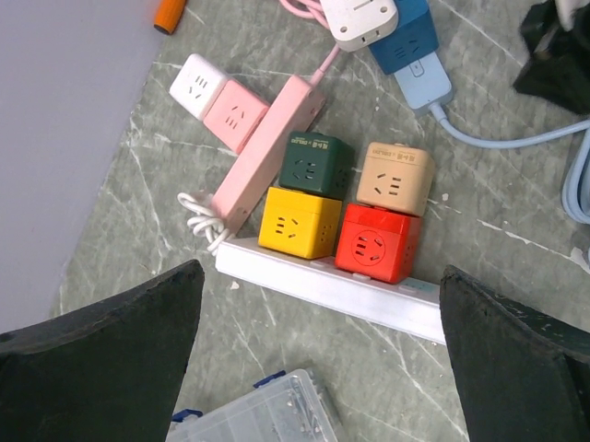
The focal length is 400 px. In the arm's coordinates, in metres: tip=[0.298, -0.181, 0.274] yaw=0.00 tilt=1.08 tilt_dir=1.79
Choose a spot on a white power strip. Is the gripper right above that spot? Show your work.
White power strip: pixel (399, 306)
Where the gripper would land: (430, 280)
Error right in the picture ≈ -0.012 m
Error up in the picture ≈ -0.021 m
Picture right, in the arm's axes = (cos(yaw), sin(yaw)) = (cos(0.00), sin(0.00)) = (1.000, 0.000)
Picture up, in the arm's axes = (-sin(yaw), cos(yaw)) = (0.000, 1.000)
Move = error right · picture right + error up · picture up = -0.012 · (1.000, 0.000) + (-0.021) · (0.000, 1.000) = (-0.012, -0.021) m
Goal = tip + move = (0.298, -0.181) + (-0.012, -0.021) = (0.286, -0.202) m
Length of the move = √((-0.012)² + (-0.021)²) = 0.024 m
Lined up (within 0.02 m)? 0.024 ≥ 0.02, so no
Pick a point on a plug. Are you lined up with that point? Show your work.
Plug: pixel (361, 18)
Where the gripper would land: (430, 280)
Error right in the picture ≈ -0.033 m
Error up in the picture ≈ 0.213 m
Picture right, in the arm's axes = (cos(yaw), sin(yaw)) = (cos(0.00), sin(0.00)) = (1.000, 0.000)
Picture up, in the arm's axes = (-sin(yaw), cos(yaw)) = (0.000, 1.000)
Move = error right · picture right + error up · picture up = -0.033 · (1.000, 0.000) + 0.213 · (0.000, 1.000) = (-0.033, 0.213) m
Goal = tip + move = (0.298, -0.181) + (-0.033, 0.213) = (0.265, 0.032) m
Length of the move = √((-0.033)² + 0.213²) = 0.216 m
Lined up (within 0.02 m)? 0.216 ≥ 0.02, so no
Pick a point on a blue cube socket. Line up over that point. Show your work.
Blue cube socket: pixel (410, 43)
Where the gripper would land: (430, 280)
Error right in the picture ≈ -0.002 m
Error up in the picture ≈ 0.213 m
Picture right, in the arm's axes = (cos(yaw), sin(yaw)) = (cos(0.00), sin(0.00)) = (1.000, 0.000)
Picture up, in the arm's axes = (-sin(yaw), cos(yaw)) = (0.000, 1.000)
Move = error right · picture right + error up · picture up = -0.002 · (1.000, 0.000) + 0.213 · (0.000, 1.000) = (-0.002, 0.213) m
Goal = tip + move = (0.298, -0.181) + (-0.002, 0.213) = (0.296, 0.032) m
Length of the move = √((-0.002)² + 0.213²) = 0.213 m
Lined up before the move (within 0.02 m)? 0.213 ≥ 0.02, so no
